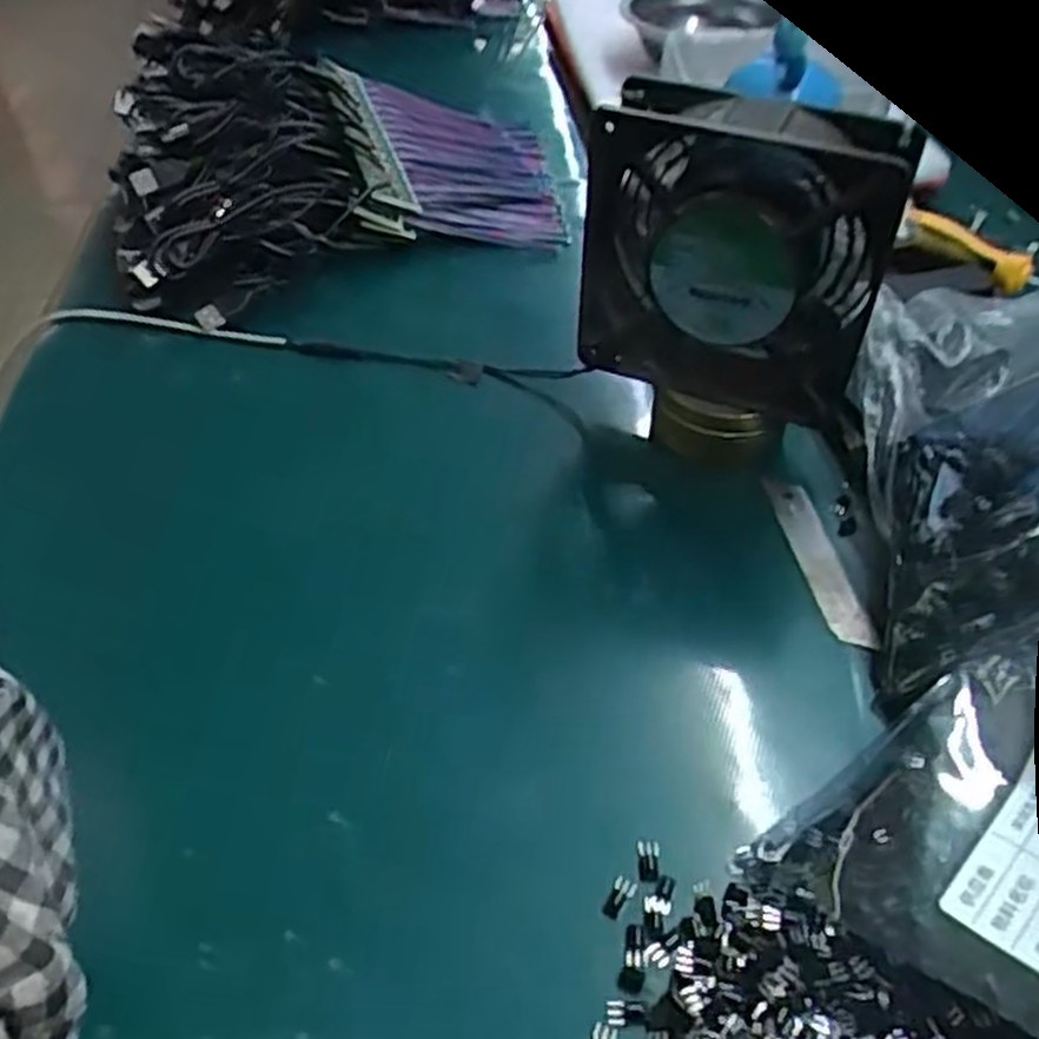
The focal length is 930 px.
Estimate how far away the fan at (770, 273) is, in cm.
38.3
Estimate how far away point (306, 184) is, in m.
0.51
